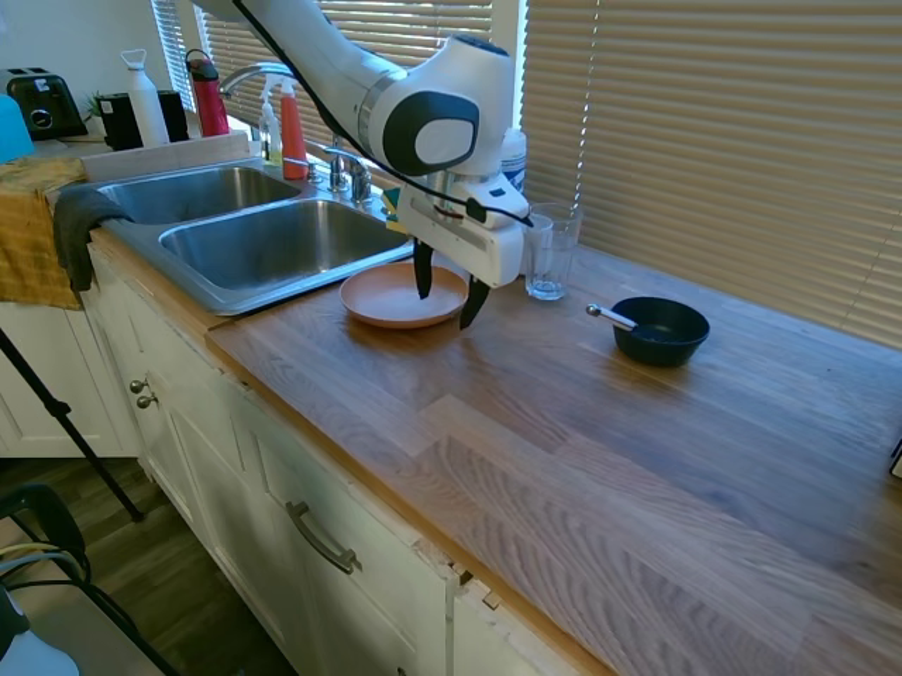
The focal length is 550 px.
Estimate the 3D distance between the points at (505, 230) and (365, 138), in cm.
18.3
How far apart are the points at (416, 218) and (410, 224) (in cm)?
1.6
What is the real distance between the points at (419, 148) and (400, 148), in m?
0.018
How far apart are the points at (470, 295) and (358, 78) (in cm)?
28.4
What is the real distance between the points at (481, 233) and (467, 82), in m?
0.159
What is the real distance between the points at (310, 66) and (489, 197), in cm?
22.5
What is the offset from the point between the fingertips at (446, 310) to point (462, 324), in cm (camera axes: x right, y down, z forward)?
2.3, 2.1, -3.6
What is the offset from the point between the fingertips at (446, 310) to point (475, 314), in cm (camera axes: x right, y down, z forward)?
4.0, 0.8, -3.7
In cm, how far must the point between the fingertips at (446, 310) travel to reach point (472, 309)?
6.5
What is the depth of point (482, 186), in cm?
62.6
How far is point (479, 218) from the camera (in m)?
0.618
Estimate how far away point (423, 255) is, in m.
0.757
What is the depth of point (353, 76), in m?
0.561
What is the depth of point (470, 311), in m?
0.727
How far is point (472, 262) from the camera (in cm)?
67.5
